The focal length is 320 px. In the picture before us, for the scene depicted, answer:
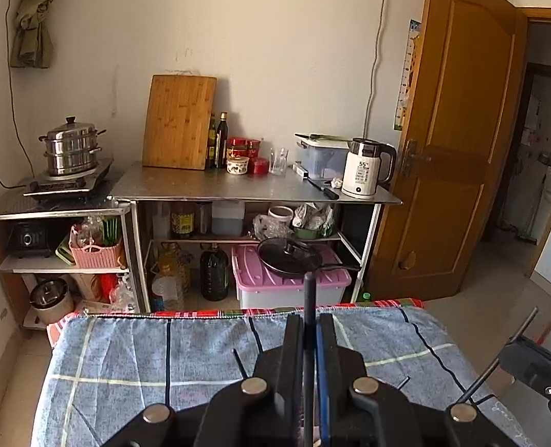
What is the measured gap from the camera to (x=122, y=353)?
46.3 centimetres

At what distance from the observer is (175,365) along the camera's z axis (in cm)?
46.2

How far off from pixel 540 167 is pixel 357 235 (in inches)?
122.29

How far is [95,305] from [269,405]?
1.584 m

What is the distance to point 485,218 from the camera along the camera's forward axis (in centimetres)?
165.6

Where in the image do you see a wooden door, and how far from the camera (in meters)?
(456, 135), 1.351 meters

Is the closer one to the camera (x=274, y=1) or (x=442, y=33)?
(x=442, y=33)

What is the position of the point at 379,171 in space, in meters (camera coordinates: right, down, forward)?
(0.435, -0.225, 1.275)

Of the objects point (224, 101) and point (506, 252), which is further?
point (506, 252)

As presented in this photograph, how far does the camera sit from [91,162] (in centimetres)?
112.8

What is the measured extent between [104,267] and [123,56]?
95.4 cm

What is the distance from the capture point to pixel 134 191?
1102 mm

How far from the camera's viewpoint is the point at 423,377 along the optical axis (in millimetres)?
469

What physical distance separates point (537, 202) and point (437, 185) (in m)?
2.881

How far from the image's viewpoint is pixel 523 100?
2.292 metres

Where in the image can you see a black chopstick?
(307, 402)

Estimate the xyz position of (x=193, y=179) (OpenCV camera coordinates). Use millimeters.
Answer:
(-348, -188, 1302)

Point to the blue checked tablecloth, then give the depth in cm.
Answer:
[132,366], 44.5 cm

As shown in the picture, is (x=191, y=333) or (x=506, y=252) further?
(x=506, y=252)

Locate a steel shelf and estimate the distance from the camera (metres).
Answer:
(256, 192), 1.236 metres

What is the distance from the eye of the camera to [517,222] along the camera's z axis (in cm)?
301.0
